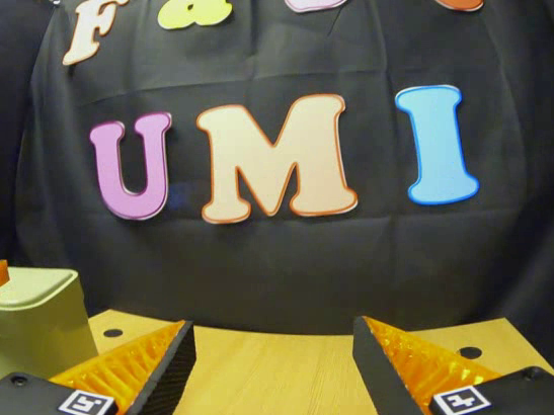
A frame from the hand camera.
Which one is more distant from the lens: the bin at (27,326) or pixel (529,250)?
I think pixel (529,250).
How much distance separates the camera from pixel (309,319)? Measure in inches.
About 28.9 in from the camera.
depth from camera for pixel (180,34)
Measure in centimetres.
About 73.9 cm from the camera.
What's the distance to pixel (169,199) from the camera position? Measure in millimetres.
Maybe 761 mm.
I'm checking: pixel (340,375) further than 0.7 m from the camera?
no
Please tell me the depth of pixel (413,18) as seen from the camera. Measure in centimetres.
Approximately 62.5 cm.
